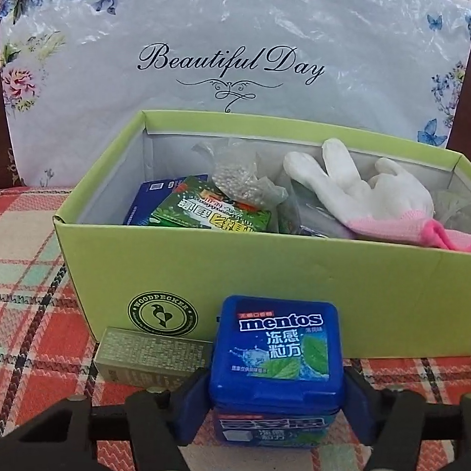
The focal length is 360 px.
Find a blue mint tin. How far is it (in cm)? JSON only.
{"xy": [276, 368], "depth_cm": 12.8}
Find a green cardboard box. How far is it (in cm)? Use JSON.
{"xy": [404, 300], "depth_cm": 17.5}
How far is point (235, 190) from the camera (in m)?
0.20
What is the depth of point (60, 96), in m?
0.27
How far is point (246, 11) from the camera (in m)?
0.25
